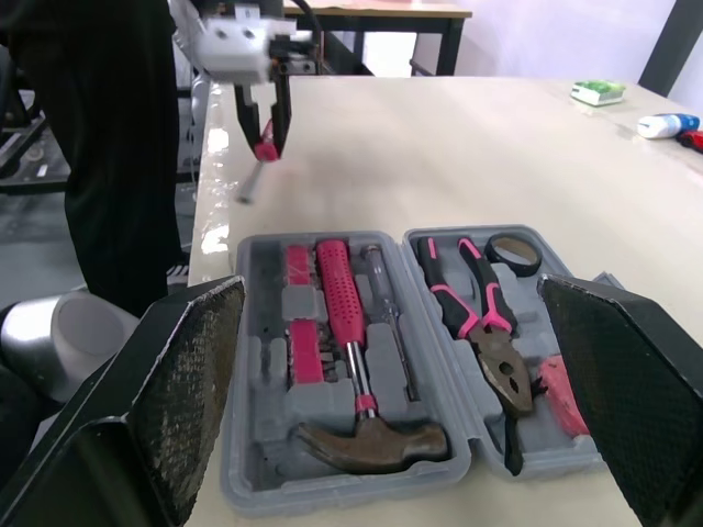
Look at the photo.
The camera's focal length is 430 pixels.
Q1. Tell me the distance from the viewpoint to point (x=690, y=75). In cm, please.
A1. About 76.6 centimetres from the camera.

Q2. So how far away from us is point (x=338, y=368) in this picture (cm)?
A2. About 25.3 centimetres from the camera.

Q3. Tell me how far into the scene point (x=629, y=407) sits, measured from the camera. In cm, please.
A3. I'd estimate 6.9 centimetres.

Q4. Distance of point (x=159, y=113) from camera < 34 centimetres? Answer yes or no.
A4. no

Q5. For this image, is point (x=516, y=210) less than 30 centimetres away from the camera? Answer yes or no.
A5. no

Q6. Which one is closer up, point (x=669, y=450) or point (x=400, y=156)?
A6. Point (x=669, y=450) is nearer.

